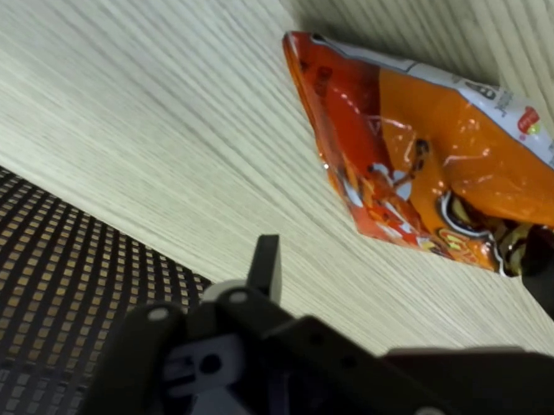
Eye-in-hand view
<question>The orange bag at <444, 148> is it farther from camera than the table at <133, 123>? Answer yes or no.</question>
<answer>no</answer>
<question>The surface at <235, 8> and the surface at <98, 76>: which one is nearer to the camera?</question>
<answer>the surface at <235, 8></answer>
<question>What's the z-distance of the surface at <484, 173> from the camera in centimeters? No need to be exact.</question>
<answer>about 13 cm</answer>
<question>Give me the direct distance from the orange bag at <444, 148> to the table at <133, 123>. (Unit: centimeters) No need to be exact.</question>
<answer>about 13 cm</answer>
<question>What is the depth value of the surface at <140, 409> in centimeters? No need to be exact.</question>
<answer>about 8 cm</answer>
